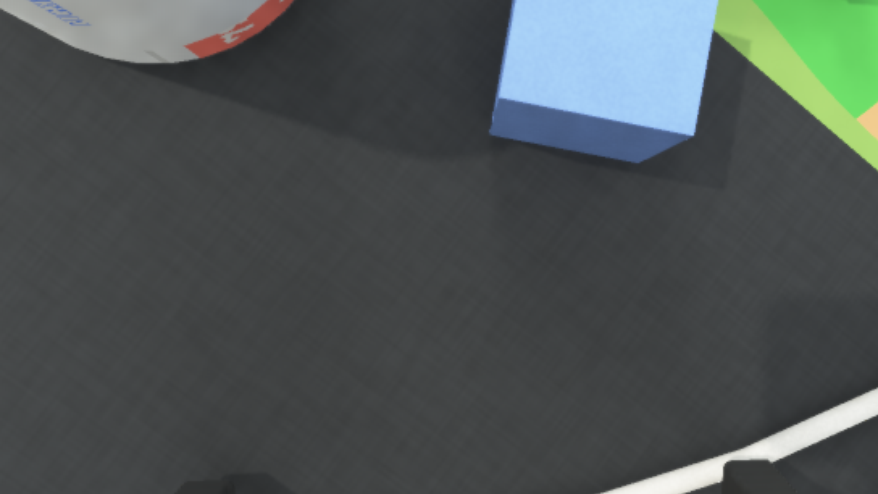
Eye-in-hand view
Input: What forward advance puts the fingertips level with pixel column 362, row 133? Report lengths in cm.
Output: 2.3 cm ahead.
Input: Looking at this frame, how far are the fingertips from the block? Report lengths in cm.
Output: My estimate: 9.3 cm.
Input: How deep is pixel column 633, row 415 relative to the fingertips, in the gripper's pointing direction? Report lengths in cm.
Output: Estimated 1.3 cm.
